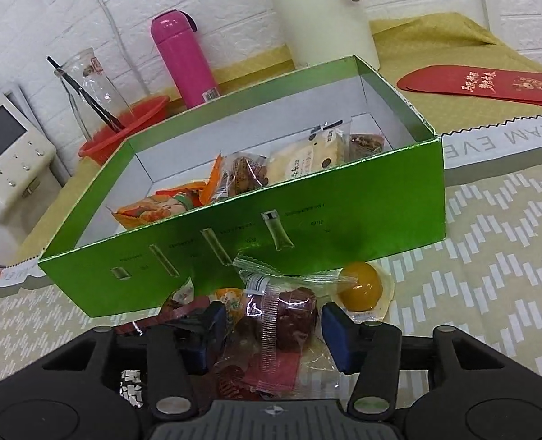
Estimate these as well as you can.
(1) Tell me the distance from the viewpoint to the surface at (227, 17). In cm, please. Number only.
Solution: 49.6
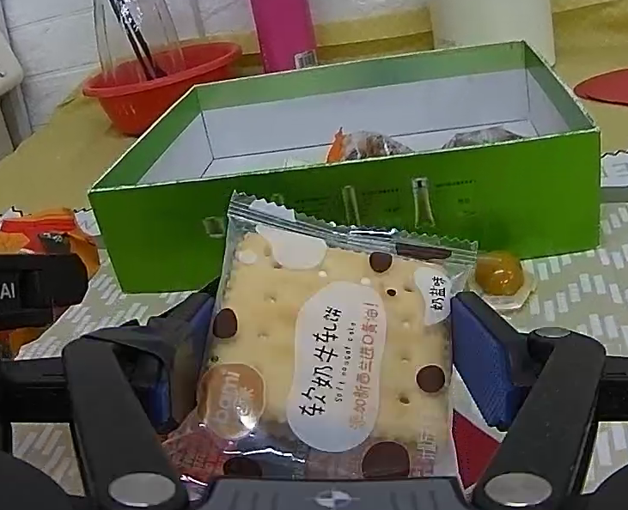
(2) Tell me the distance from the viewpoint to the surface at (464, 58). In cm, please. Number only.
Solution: 46.9
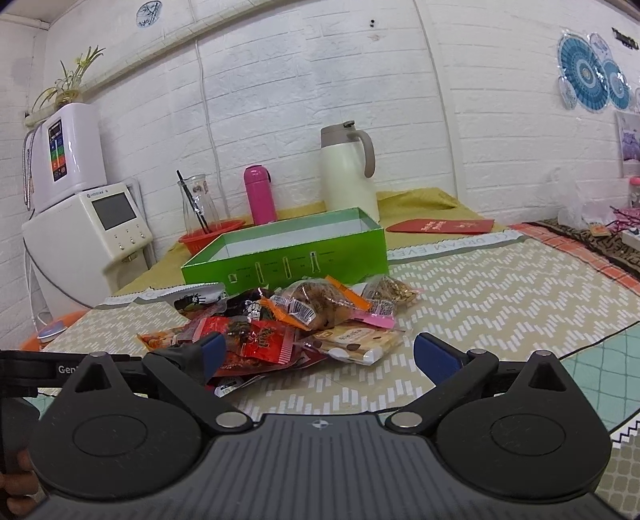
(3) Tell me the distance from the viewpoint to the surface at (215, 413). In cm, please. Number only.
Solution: 5.8
